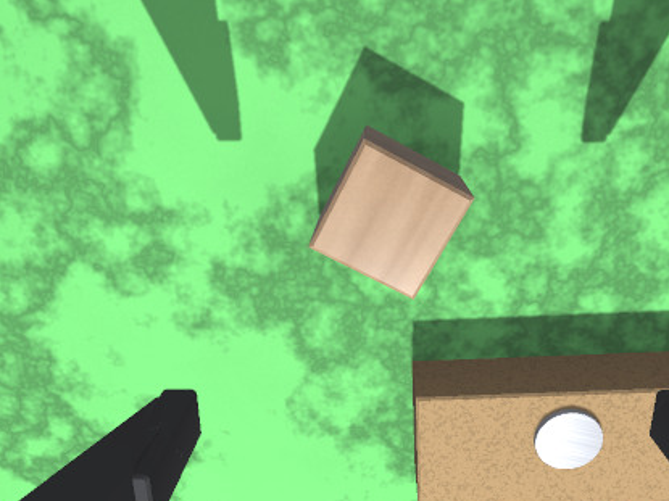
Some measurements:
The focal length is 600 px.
1. Depth of the box @ (x=505, y=416) from the viewer?
Options: 17.2 centimetres | 10.4 centimetres
17.2 centimetres
2. Quick one: the spot at (x=105, y=371) or the coin @ (x=568, y=438), which is farther out from the camera?
Options: the spot at (x=105, y=371) | the coin @ (x=568, y=438)
the spot at (x=105, y=371)
3. Of the spot at (x=102, y=463) and the spot at (x=216, y=39), which is a longer way from the camera?
Options: the spot at (x=102, y=463) | the spot at (x=216, y=39)
the spot at (x=216, y=39)
4. what is distance of the block @ (x=390, y=213) to the camera
Options: 7.2 centimetres | 14.8 centimetres
14.8 centimetres
5. So how far away from us is the spot at (x=426, y=244) in this picture?
Options: 29.9 centimetres | 3.8 centimetres | 7.5 centimetres | 15.0 centimetres
15.0 centimetres
6. I want to know how far the spot at (x=126, y=337) is from the camera.
Options: 19.9 centimetres | 37.3 centimetres | 69.9 centimetres
19.9 centimetres
7. Say the depth of the spot at (x=536, y=411).
Options: 103.6 centimetres | 31.1 centimetres | 56.8 centimetres | 17.0 centimetres
17.0 centimetres
8. how far is the coin @ (x=568, y=438) from the box @ (x=505, y=416) in real life
Options: 4.2 centimetres | 2.0 centimetres
2.0 centimetres
